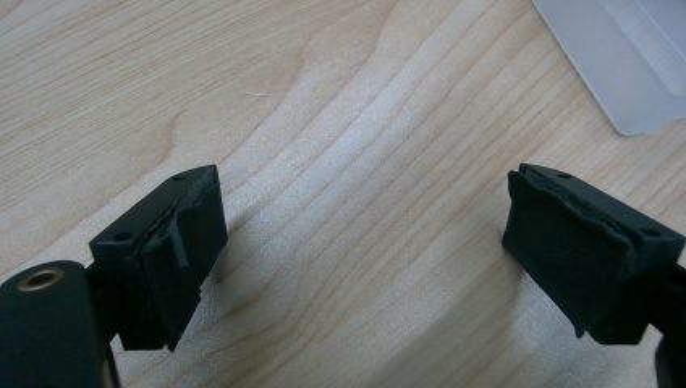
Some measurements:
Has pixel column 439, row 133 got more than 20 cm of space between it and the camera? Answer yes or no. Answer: no
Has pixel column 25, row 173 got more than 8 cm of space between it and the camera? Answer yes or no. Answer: yes
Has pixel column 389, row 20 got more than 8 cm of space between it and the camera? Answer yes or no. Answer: yes
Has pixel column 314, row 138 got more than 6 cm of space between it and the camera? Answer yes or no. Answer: yes
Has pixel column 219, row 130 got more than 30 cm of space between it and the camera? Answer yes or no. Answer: no
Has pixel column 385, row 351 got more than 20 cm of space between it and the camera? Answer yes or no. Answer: no
